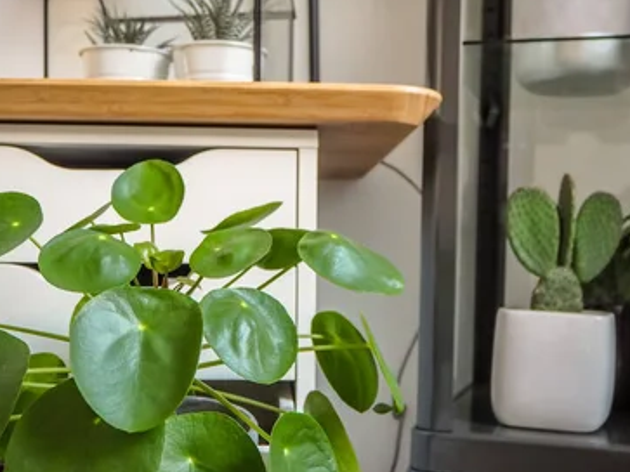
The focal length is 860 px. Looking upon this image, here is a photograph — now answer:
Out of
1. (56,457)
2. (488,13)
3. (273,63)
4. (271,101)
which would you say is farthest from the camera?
(273,63)

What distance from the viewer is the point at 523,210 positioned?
3.34 ft

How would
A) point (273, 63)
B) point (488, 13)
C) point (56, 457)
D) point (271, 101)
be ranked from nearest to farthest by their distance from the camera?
point (56, 457)
point (271, 101)
point (488, 13)
point (273, 63)

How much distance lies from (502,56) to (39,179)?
1.88ft

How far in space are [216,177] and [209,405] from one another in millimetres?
234

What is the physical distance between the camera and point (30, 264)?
88 centimetres

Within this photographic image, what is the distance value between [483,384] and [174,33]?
699 mm

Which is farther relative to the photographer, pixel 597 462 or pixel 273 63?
pixel 273 63

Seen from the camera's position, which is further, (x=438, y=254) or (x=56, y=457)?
(x=438, y=254)

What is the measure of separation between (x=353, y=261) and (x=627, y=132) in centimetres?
71

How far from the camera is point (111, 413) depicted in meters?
0.56

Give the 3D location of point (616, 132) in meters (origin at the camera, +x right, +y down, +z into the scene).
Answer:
(0.44, -0.15, 1.24)

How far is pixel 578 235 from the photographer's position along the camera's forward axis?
1010 millimetres

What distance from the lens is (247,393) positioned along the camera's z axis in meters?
1.00

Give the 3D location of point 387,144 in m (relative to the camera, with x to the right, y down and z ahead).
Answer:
(0.08, -0.10, 1.00)

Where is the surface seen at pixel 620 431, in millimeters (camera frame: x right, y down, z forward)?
(345, 220, 952)

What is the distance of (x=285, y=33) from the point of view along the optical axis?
132 cm

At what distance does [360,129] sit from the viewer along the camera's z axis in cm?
87

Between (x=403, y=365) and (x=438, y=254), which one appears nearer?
(x=438, y=254)

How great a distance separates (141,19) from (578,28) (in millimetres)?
639

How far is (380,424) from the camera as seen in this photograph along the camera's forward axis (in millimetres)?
1377

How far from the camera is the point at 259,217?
751 mm

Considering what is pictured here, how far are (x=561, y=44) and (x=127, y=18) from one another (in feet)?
2.11
